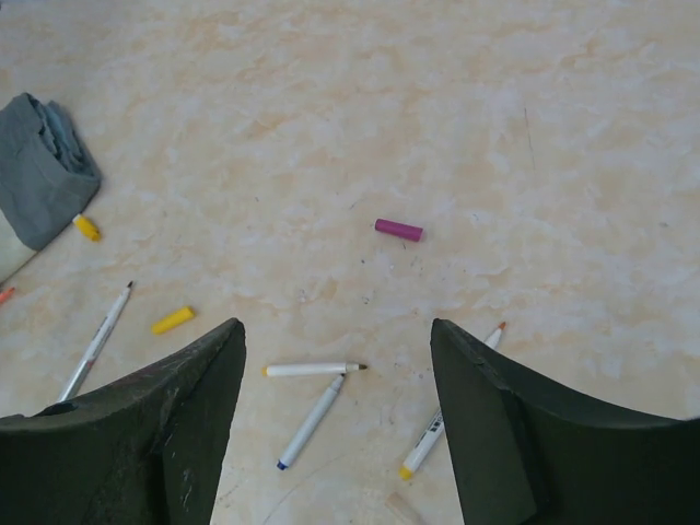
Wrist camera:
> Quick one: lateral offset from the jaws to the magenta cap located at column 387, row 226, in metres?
Laterally, the magenta cap located at column 387, row 226 lies away from the gripper tips by 0.04 m to the right.
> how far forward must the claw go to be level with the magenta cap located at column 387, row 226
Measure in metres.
The axial distance from the jaws to the magenta cap located at column 387, row 226 is 0.18 m.
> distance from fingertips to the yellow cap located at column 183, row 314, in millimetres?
The separation between the fingertips and the yellow cap located at column 183, row 314 measures 285 mm.
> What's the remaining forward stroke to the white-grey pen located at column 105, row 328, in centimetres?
Looking down the gripper's axis, the fingertips are behind the white-grey pen located at column 105, row 328 by 14 cm.
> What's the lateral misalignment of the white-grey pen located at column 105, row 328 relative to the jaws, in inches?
Measured left/right from the fingertips, the white-grey pen located at column 105, row 328 sits 9 in to the left.
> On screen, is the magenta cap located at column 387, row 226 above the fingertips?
Yes.
